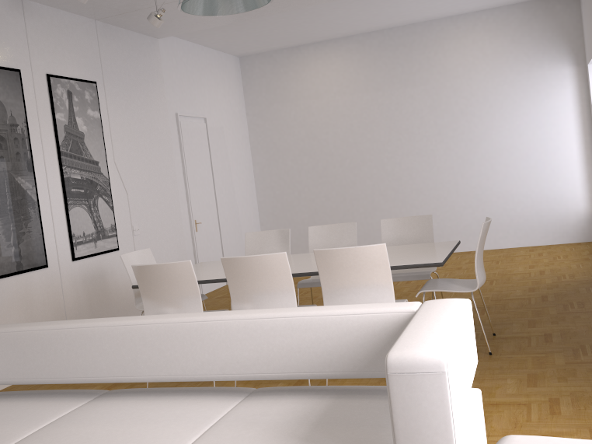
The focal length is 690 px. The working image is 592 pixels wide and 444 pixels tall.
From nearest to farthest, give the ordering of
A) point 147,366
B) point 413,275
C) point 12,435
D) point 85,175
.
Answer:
point 12,435 < point 147,366 < point 413,275 < point 85,175

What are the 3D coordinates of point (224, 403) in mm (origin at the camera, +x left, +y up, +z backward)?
(288, -732, -2789)

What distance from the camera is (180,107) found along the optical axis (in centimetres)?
921

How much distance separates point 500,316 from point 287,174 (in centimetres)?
579

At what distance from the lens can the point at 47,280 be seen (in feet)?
20.2

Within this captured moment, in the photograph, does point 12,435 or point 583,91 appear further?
point 583,91

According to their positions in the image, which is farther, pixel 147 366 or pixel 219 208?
pixel 219 208

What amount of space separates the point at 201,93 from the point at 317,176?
2367 mm

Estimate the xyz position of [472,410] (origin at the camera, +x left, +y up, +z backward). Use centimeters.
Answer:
(-62, -67, -245)

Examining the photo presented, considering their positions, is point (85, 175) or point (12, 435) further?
point (85, 175)

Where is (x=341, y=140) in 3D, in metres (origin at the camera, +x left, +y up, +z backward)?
(-0.72, 1.29, -10.89)

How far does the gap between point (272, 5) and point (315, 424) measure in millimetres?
6006

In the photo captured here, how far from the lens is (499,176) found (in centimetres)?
1018

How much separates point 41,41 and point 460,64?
6.17m

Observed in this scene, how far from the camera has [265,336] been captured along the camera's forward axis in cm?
278

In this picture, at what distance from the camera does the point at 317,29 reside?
9.96 meters

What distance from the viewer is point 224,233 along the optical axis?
1013cm

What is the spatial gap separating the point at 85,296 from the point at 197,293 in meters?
2.30

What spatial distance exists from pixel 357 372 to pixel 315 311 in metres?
0.29

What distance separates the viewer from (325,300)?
452 cm

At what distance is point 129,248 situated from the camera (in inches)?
293

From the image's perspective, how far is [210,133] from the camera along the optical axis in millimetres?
10004

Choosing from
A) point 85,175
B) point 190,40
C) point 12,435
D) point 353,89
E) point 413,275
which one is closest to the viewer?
point 12,435
